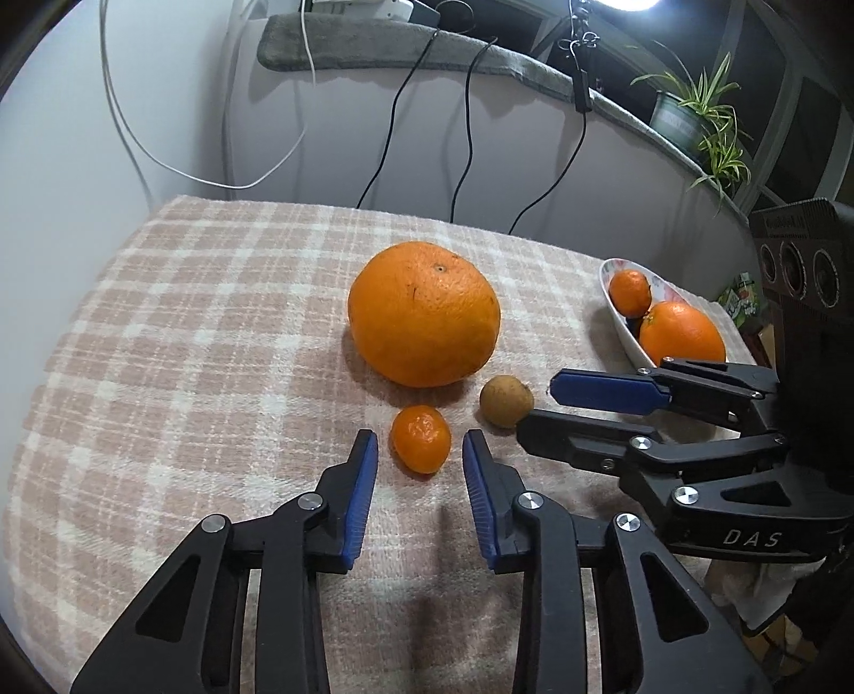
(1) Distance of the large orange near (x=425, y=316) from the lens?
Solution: 12.6 cm
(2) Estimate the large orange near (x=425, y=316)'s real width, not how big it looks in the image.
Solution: 6.8 cm
